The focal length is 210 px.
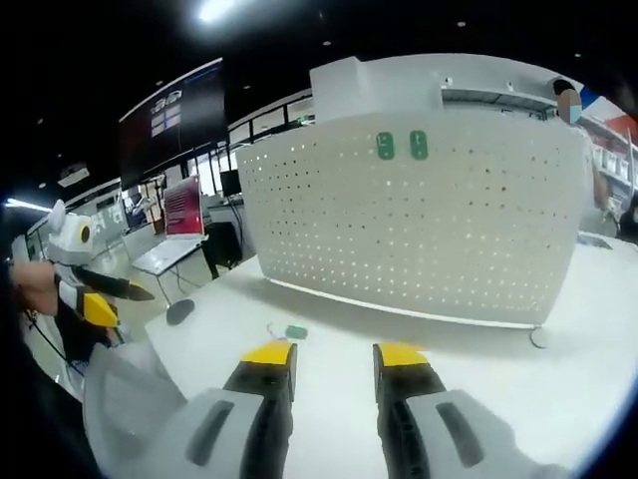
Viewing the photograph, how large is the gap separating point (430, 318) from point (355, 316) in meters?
0.153

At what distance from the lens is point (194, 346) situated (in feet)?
1.135

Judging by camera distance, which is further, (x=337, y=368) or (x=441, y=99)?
(x=441, y=99)

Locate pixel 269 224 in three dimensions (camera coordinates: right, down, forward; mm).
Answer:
(-149, -52, 488)

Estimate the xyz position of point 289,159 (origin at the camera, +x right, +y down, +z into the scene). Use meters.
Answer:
(-0.084, -0.170, 0.385)

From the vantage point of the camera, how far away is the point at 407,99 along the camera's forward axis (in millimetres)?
2110

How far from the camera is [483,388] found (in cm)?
19.5

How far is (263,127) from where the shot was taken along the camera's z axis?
4.011m

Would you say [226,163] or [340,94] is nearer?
[340,94]

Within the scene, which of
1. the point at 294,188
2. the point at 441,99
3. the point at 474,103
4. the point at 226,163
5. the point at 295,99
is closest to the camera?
the point at 294,188

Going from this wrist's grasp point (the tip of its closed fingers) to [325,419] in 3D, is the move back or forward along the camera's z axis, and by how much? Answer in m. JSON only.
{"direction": "forward", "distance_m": 0.086}

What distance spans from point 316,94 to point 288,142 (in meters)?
2.894

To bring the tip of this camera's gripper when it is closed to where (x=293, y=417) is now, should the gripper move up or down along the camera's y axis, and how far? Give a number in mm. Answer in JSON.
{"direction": "down", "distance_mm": 184}

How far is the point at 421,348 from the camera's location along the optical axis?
307 mm

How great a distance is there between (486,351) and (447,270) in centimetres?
16.9

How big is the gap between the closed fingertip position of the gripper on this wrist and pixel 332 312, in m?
0.318

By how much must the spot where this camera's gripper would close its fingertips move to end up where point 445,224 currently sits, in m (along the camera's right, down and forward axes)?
(0.163, -0.089, 0.165)

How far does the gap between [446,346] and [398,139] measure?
348mm

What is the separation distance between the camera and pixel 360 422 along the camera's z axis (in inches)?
8.02

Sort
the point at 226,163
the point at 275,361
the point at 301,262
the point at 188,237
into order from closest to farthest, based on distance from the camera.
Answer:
1. the point at 275,361
2. the point at 301,262
3. the point at 188,237
4. the point at 226,163

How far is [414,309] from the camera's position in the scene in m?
0.382

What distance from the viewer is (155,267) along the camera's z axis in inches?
20.52

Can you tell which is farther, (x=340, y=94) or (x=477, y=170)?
(x=340, y=94)

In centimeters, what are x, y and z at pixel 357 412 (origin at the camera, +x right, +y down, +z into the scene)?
(3.4, 22.7, 21.9)

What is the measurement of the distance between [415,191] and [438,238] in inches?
3.26

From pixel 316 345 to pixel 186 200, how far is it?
0.740 m

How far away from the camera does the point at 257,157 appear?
0.424 metres
